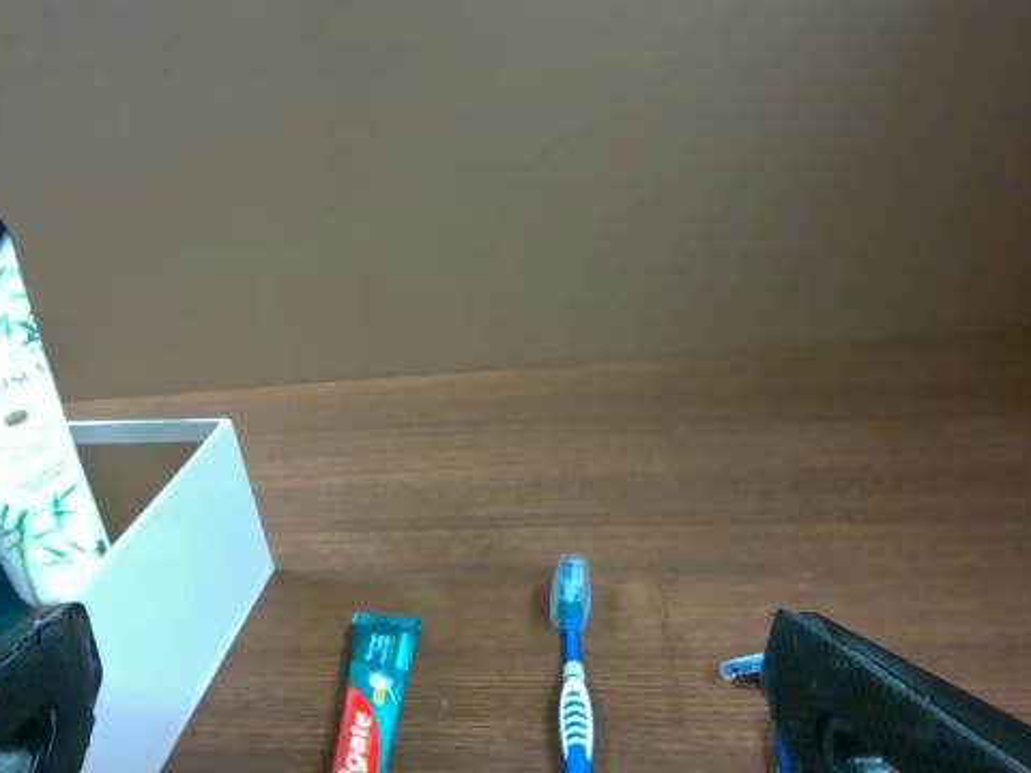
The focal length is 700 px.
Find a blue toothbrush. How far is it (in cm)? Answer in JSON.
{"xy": [572, 570], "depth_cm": 34.4}
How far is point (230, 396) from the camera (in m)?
0.644
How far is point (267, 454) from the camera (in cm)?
53.3
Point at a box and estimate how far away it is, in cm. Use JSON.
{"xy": [177, 587], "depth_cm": 30.9}
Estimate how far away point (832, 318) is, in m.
0.585
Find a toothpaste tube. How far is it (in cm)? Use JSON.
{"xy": [385, 634], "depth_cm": 33.6}
